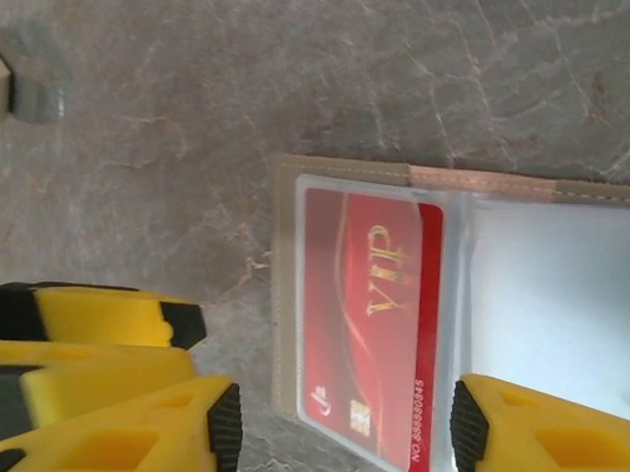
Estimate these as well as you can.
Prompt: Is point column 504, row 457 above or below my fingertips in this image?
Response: Below.

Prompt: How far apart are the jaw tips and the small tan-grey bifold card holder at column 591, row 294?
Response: About 0.060 m.

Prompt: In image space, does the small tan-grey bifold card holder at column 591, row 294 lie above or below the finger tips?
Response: Above.

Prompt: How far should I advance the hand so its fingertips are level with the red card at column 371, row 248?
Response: About 0.061 m.

